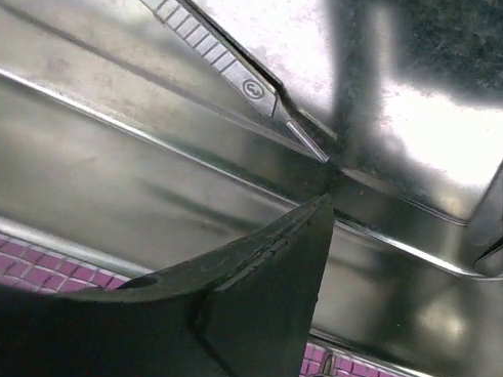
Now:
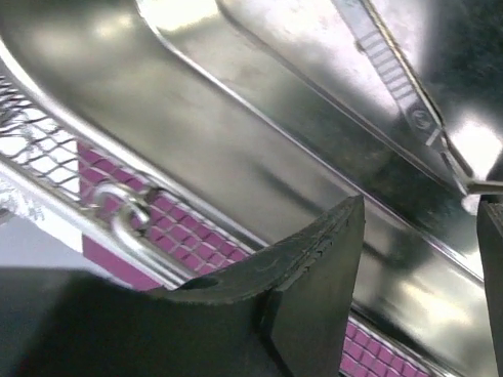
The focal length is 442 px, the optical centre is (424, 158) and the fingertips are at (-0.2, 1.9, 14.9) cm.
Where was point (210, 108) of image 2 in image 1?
[27, 115]
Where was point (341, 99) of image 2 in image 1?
[177, 84]
